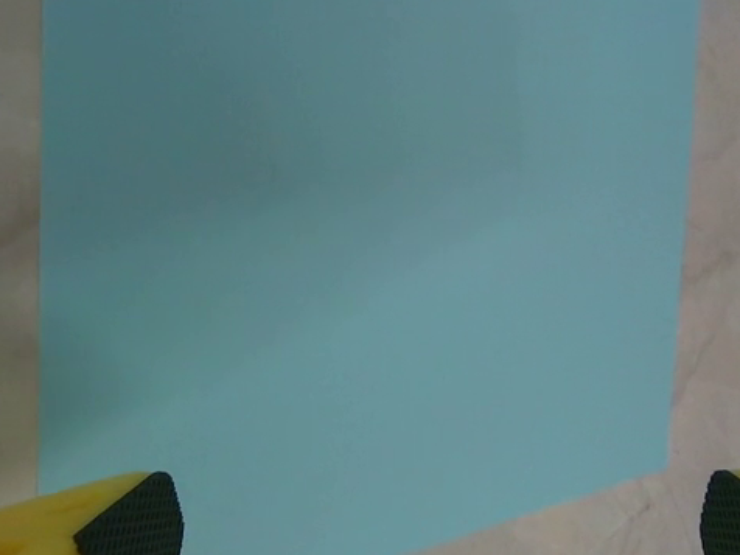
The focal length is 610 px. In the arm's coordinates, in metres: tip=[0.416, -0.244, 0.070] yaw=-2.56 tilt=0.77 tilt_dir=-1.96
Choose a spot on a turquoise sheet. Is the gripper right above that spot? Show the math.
Turquoise sheet: pixel (366, 140)
Where the gripper would land: (299, 428)
Offset right in the picture ≈ 0.015 m
Offset up in the picture ≈ 0.062 m
Picture right, in the arm's axes = (cos(yaw), sin(yaw)) = (cos(-2.56), sin(-2.56)) = (-0.836, -0.549)
Picture up, in the arm's axes = (-sin(yaw), cos(yaw)) = (0.549, -0.836)
Move = offset right · picture right + offset up · picture up = 0.015 · (-0.836, -0.549) + 0.062 · (0.549, -0.836) = (0.021, -0.060) m
Target = tip + move = (0.416, -0.244) + (0.021, -0.060) = (0.437, -0.304) m
Distance to move = √(0.021² + (-0.060)²) = 0.064 m
Lined up (within 0.02 m)? 0.064 ≥ 0.02, so no
